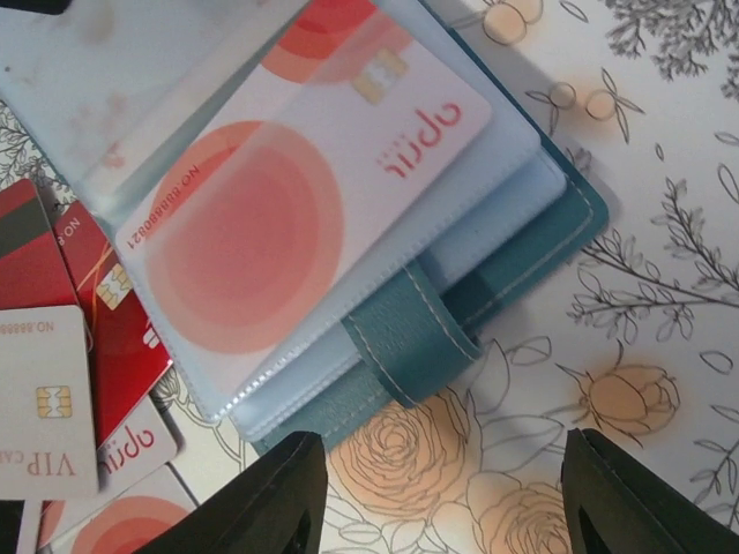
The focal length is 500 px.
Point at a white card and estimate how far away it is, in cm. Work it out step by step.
Position in the image: (21, 427)
Endpoints: (23, 309), (23, 499)
Apparent span = 499 - 309 = 190 px
Real span ≈ 5.5 cm
Distance = focal length * real span / apparent span = 500 * 5.5 / 190 = 14.5 cm
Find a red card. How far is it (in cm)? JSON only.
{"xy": [129, 357], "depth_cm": 13.5}
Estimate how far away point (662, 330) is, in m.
0.11
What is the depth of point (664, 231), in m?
0.11
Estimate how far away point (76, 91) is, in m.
0.13
